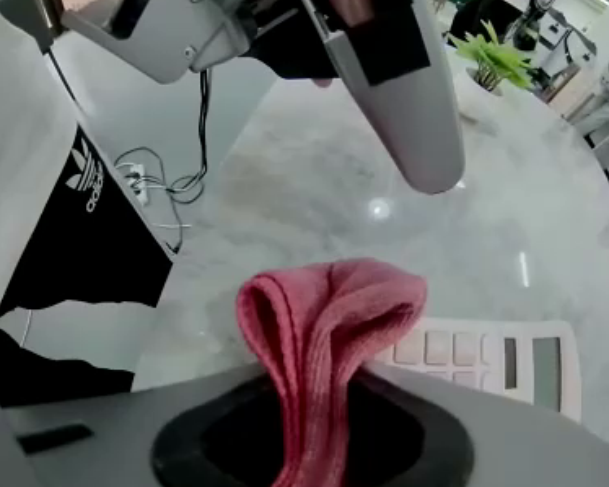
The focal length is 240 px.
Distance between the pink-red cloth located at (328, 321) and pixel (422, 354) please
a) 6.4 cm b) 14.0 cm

a

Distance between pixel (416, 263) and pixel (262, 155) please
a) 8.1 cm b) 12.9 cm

b

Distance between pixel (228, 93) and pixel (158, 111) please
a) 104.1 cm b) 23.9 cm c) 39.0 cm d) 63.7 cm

c

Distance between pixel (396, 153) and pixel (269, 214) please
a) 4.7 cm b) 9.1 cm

b

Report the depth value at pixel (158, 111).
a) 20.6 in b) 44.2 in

b

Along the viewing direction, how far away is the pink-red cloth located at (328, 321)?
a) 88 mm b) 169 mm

a

